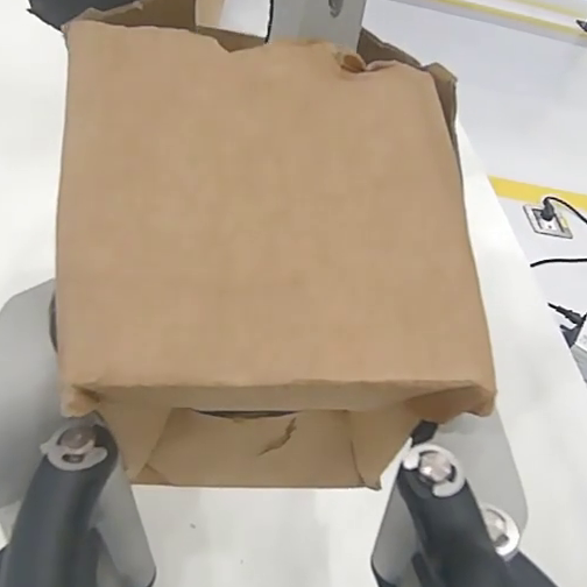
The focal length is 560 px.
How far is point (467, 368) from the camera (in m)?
0.091
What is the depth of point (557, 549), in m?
0.255
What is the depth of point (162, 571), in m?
0.212
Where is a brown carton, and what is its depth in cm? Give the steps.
Pixel: (268, 278)
Edges: (57, 238), (467, 238)
Size in the image = 467 - 57 = 410 px
Actual size ≈ 7.2 cm
Distance = focal length · actual size / size in the image = 560 · 7.2 / 410 = 9.8 cm
